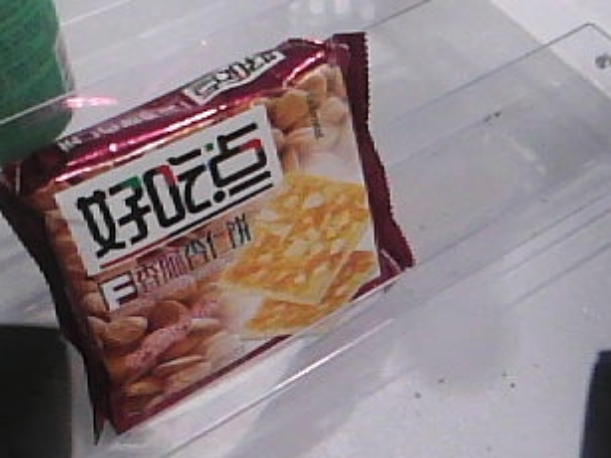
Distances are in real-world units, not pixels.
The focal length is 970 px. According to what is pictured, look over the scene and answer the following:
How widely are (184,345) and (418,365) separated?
107mm

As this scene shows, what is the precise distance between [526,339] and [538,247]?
5.2 cm

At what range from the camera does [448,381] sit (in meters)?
0.418

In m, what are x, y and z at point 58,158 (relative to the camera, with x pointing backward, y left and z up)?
(-0.333, 0.083, 0.024)

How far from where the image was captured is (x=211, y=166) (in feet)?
1.138

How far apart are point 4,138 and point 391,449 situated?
0.192m

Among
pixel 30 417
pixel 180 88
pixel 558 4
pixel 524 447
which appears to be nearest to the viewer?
pixel 30 417

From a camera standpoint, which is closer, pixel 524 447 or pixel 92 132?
pixel 92 132

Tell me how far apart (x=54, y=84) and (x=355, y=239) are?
0.133 m

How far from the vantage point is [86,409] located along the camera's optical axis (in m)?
0.411

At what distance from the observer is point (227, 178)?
0.352 metres

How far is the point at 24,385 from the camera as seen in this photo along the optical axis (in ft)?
0.329

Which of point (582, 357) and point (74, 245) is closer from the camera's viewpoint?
point (74, 245)

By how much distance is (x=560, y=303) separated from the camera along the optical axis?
44.0cm

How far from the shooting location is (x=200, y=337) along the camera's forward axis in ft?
1.243

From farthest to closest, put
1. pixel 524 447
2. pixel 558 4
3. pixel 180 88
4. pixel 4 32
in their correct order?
pixel 558 4 > pixel 524 447 > pixel 180 88 > pixel 4 32

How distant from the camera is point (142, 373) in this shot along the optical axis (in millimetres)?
373

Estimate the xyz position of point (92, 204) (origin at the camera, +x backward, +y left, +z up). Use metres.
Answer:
(-0.330, 0.071, 0.008)

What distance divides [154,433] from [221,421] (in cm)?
2.8

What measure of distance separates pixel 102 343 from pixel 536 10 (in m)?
0.340

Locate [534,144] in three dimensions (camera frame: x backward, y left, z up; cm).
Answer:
(-50.1, -11.9, 4.4)

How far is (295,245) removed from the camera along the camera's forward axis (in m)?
0.384

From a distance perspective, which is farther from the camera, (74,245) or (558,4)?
(558,4)
